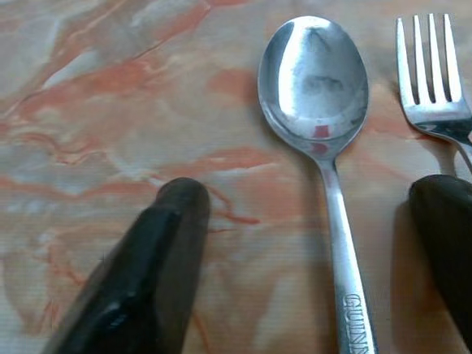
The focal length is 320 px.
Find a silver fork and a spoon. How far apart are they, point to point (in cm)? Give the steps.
Silver fork: pixel (444, 118), depth: about 11.8 cm
Spoon: pixel (313, 84), depth: about 11.5 cm
Offset across the image: about 5.1 cm
Depth offset = 11.8 - 11.5 = 0.3 cm
Distance = sqrt(offset across the image^2 + depth offset^2) = sqrt(5.1^2 + 0.3^2) = 5.1 cm
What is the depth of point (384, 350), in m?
0.085
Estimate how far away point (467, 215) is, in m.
0.074
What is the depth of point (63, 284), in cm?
10.2
